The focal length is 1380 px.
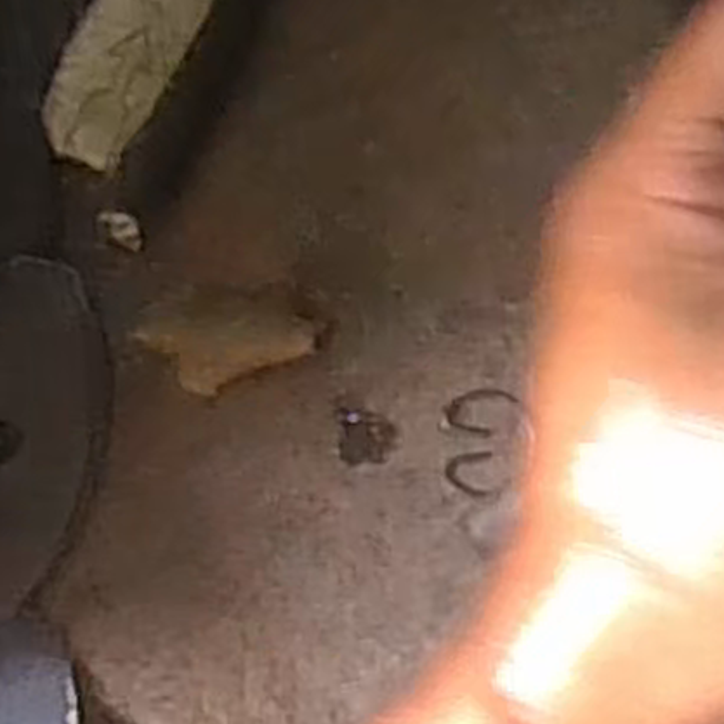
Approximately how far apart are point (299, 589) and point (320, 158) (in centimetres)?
13.1

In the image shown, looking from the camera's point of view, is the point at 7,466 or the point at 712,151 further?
the point at 7,466

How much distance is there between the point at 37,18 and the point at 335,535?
179 mm

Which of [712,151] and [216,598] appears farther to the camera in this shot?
[216,598]

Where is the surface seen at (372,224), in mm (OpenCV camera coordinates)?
(3, -41, 415)

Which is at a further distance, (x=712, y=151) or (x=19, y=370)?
(x=19, y=370)

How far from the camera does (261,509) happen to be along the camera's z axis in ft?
1.387

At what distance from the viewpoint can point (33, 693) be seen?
439 mm

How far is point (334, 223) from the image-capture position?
1.369 feet

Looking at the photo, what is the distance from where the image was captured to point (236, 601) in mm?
428

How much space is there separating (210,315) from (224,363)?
0.049 ft

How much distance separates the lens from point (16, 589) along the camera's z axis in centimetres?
43.8

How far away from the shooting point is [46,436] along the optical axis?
1.421 ft

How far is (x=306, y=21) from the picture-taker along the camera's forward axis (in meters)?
0.421

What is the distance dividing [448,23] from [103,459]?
0.169 metres

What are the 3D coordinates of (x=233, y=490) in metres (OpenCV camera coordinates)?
(-0.038, 0.039, 0.424)

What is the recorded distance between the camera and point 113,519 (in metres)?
0.434

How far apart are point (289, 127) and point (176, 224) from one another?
4.5 centimetres

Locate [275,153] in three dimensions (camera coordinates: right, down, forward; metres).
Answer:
(-0.026, -0.063, 0.422)

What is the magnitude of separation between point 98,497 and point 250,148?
11.7cm

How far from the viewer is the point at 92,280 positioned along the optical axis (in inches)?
16.76
